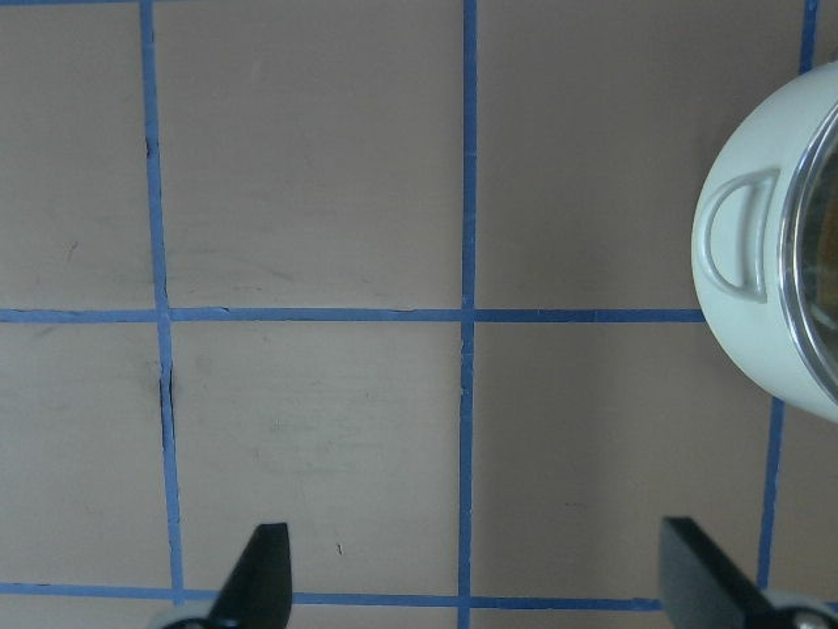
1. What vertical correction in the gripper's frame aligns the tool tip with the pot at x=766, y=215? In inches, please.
up 3.7 inches
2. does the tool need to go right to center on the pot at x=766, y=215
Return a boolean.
true
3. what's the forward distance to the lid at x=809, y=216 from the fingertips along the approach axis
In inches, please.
6.6 inches
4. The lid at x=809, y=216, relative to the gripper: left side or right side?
right
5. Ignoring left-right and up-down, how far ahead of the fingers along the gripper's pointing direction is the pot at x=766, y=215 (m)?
0.178 metres
